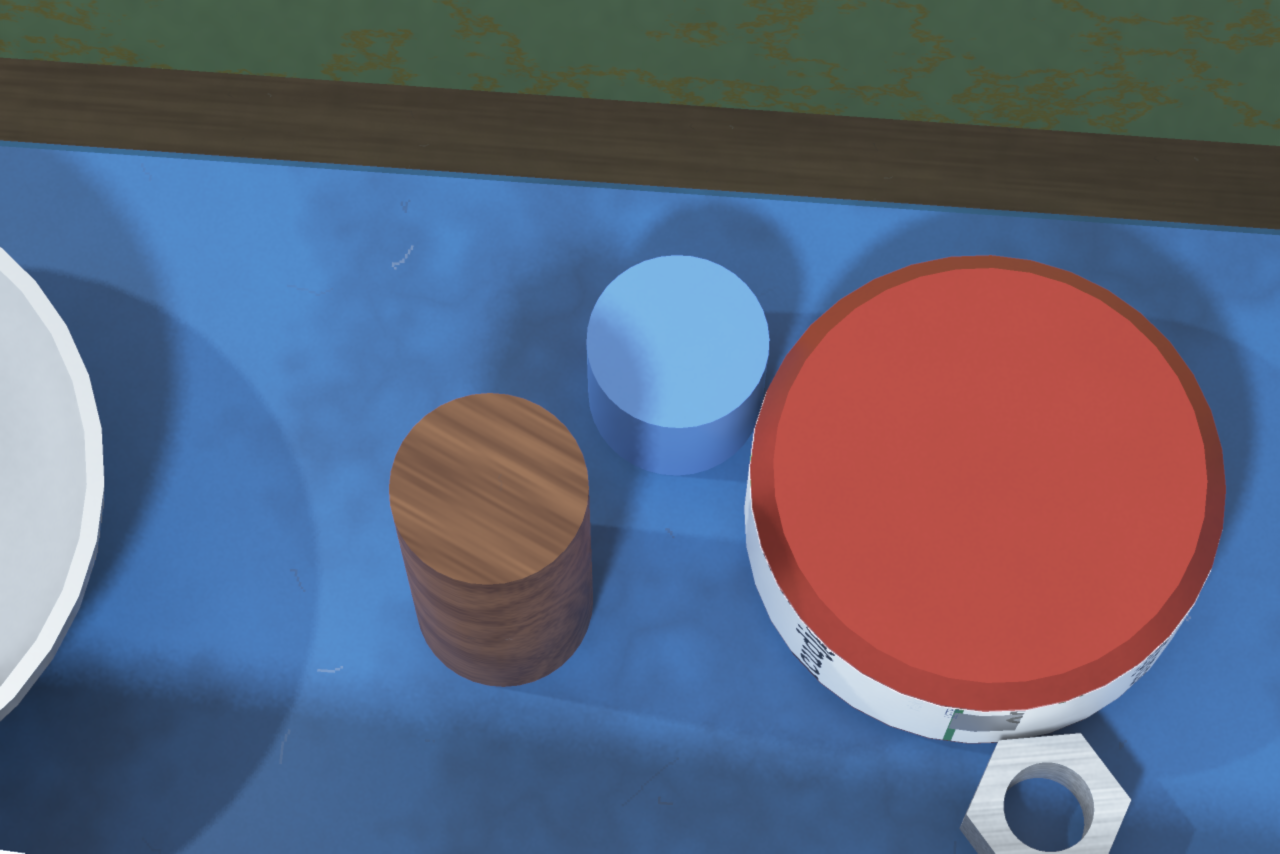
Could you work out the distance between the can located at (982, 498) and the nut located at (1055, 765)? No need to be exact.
2 in
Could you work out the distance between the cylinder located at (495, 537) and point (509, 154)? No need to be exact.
37 in
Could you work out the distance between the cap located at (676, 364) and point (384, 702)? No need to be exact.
3 in
